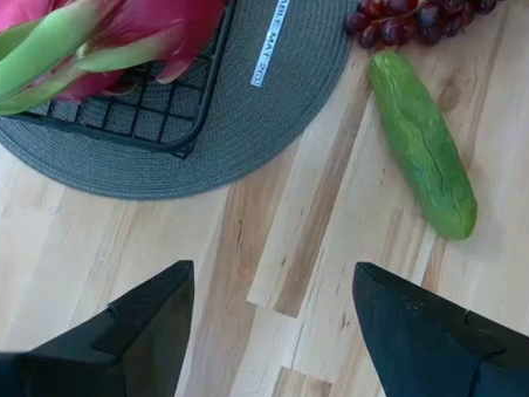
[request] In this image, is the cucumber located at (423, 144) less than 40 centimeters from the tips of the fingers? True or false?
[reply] true
